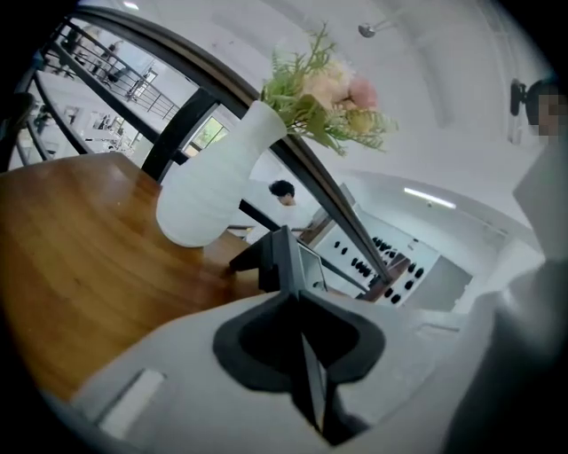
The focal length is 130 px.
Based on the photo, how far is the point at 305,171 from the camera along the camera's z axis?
37.9 centimetres

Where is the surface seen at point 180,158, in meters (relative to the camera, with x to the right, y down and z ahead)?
(-0.275, -0.171, 0.264)

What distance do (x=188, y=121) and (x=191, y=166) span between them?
243 mm

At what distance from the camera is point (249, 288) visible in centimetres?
20.5

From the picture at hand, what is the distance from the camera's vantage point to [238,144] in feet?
0.455

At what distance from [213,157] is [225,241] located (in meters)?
0.177

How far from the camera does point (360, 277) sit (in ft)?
10.716

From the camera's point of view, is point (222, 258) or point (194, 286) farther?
point (222, 258)

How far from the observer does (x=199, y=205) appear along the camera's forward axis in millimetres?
141

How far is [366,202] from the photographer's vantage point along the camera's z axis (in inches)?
154.57

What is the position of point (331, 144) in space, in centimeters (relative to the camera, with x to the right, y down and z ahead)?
(5.4, -10.5, 15.3)

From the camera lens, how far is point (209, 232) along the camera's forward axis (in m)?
0.166

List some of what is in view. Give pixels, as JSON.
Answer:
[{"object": "black handset", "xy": [273, 260]}]

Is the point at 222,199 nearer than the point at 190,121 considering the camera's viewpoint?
Yes

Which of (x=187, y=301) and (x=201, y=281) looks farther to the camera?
(x=201, y=281)

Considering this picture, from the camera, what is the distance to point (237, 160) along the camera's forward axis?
0.146m

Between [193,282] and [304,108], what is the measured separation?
24.7 cm

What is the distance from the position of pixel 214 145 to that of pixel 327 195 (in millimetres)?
385
